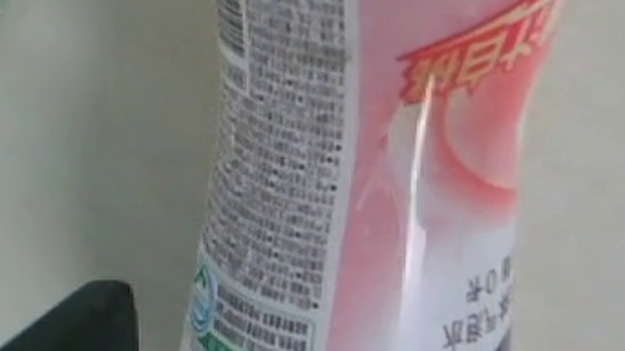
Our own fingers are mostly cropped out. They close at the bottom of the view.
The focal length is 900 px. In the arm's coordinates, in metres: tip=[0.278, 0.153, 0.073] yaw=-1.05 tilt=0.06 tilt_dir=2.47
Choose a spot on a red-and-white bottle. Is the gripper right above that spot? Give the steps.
Red-and-white bottle: pixel (368, 154)
Spot straight below the gripper: (415, 254)
Error right in the image ≈ -0.008 m
Error up in the image ≈ 0.017 m
Image right, in the arm's axes = (cos(yaw), sin(yaw)) = (cos(-1.05), sin(-1.05)) = (0.498, -0.867)
Image up, in the arm's axes = (-sin(yaw), cos(yaw)) = (0.867, 0.498)
Move = error right × image right + error up × image up = -0.008 × (0.498, -0.867) + 0.017 × (0.867, 0.498) = (0.011, 0.015) m
Goal = tip + move = (0.278, 0.153) + (0.011, 0.015) = (0.289, 0.168) m
Distance to move = √(0.011² + 0.015²) = 0.019 m
Lined up (within 0.02 m)? 0.019 < 0.02, so yes
